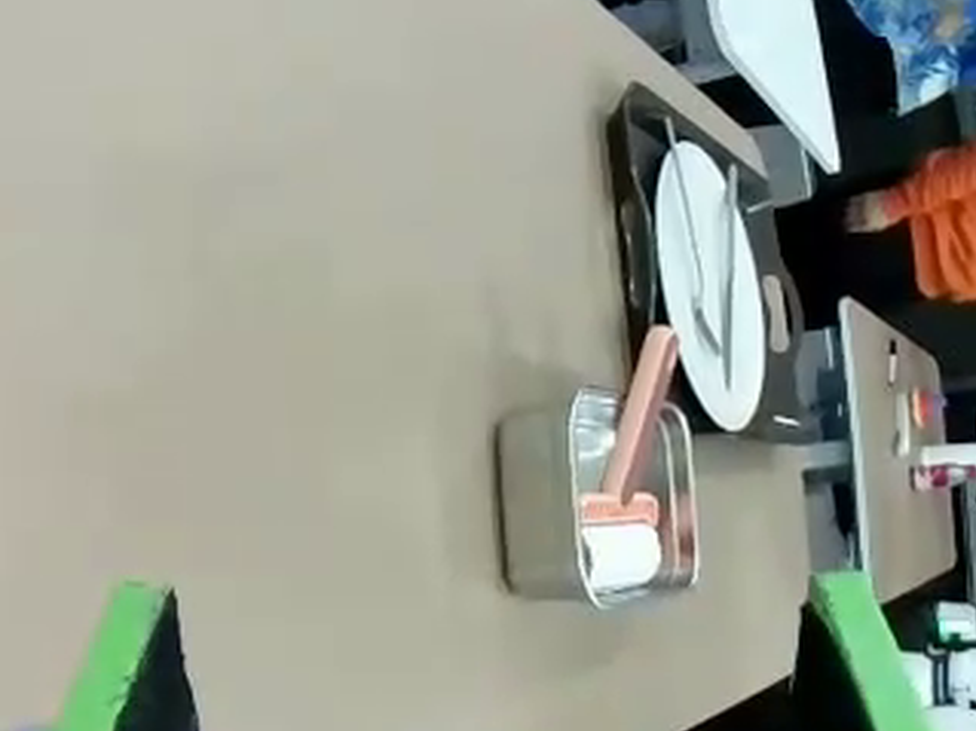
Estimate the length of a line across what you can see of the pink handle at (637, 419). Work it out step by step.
Real size ≈ 10.5 cm
Opposite edges: (615, 495), (666, 328)
Apparent size = √((666 − 615)² + (495 − 328)²) = 175 px
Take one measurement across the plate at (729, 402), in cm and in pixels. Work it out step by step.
Real size ≈ 25.6 cm
Opposite edges: (686, 143), (734, 430)
Apparent size = √((734 − 686)² + (430 − 143)²) = 291 px
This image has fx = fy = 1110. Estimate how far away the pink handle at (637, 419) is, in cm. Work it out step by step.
Distance from the camera = focal length × real size ÷ apparent size = 1110 × 10.5 ÷ 175 = 66.6 cm
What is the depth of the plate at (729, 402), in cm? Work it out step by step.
Distance from the camera = focal length × real size ÷ apparent size = 1110 × 25.6 ÷ 291 = 97.6 cm
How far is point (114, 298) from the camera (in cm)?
41.5
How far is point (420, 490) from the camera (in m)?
0.565
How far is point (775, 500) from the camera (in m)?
1.094
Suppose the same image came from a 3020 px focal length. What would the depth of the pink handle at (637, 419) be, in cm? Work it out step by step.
Distance from the camera = focal length × real size ÷ apparent size = 3020 × 10.5 ÷ 175 = 181.2 cm
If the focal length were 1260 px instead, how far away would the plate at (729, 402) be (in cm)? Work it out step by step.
Distance from the camera = focal length × real size ÷ apparent size = 1260 × 25.6 ÷ 291 = 110.8 cm
